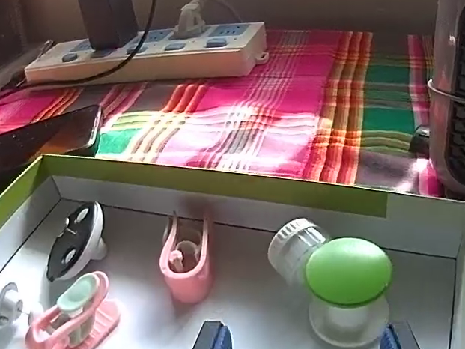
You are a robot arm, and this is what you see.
how wide the green lid located at (348,272) is? Don't use digits. Thirty-two millimetres.
I want to know how far the green lid located at (348,272) is from the camera. Don't use digits. One hundred seventy millimetres.
